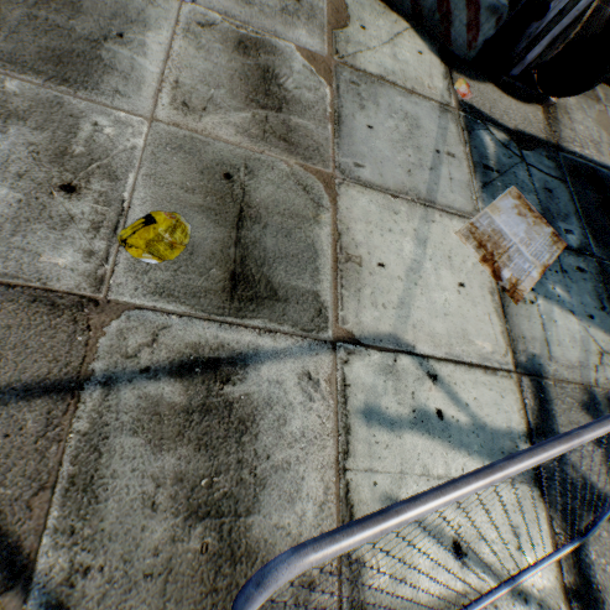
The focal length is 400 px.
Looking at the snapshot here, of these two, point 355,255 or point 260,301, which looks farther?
point 355,255

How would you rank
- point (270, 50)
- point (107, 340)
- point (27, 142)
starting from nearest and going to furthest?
point (107, 340)
point (27, 142)
point (270, 50)

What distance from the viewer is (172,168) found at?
11.4 ft

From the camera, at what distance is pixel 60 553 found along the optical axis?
2.23m

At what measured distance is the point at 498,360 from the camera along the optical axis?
4.28 m

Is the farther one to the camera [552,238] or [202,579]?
[552,238]

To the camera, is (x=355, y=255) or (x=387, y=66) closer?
(x=355, y=255)

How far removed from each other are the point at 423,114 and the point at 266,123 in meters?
2.50

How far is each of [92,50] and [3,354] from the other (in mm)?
3030

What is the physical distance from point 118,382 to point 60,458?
0.55m

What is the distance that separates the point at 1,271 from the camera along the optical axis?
2.59 m

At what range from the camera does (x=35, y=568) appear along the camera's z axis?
2.16 m

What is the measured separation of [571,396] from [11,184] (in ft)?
18.6

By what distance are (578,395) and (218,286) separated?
4.05 metres

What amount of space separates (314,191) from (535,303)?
116 inches

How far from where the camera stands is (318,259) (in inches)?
149

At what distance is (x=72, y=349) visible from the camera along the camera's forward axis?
2.62 m

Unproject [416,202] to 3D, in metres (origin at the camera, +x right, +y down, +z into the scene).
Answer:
(1.28, -1.21, 4.70)

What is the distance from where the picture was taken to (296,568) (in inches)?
45.0

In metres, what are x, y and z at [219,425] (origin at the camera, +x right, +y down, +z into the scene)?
(-0.63, 0.86, 2.87)

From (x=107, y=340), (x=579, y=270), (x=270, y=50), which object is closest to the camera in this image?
(x=107, y=340)

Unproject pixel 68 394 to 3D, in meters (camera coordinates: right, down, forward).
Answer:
(-1.56, 0.58, 2.52)

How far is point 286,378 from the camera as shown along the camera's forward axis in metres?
3.22
